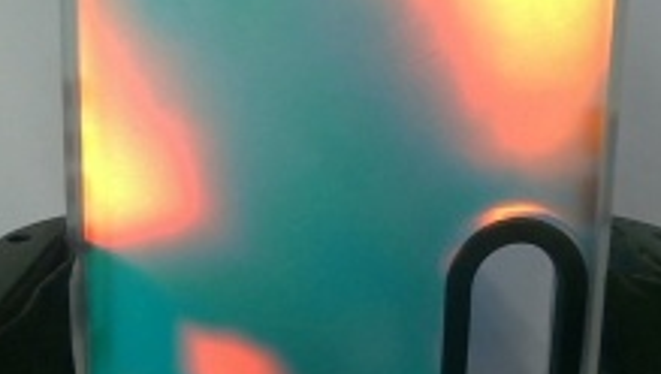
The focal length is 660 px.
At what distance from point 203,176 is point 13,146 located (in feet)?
0.257

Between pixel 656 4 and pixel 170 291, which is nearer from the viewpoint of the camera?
pixel 170 291

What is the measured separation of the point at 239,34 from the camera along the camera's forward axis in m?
0.079

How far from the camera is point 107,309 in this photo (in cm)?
8.0

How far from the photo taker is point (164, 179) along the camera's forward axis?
79 mm

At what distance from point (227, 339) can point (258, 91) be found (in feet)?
0.102

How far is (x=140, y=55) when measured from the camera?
0.078m

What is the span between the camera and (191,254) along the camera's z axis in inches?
3.16

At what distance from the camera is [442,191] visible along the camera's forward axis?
0.083 m

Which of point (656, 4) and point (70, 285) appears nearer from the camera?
point (70, 285)

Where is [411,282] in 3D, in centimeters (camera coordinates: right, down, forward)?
(1.0, 1.2, 8.3)

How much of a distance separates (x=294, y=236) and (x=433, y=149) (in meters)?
0.020

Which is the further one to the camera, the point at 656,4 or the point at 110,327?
the point at 656,4

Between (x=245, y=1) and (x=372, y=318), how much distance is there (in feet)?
0.138

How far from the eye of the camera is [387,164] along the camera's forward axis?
8.2 centimetres

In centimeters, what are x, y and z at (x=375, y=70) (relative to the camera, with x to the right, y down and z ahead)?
(0.5, -1.4, 8.1)

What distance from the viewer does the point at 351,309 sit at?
0.083m

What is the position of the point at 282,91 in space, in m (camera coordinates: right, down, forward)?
(-0.006, -0.012, 0.080)

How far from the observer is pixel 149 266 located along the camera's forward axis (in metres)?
0.080

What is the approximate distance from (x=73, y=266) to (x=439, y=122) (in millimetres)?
49
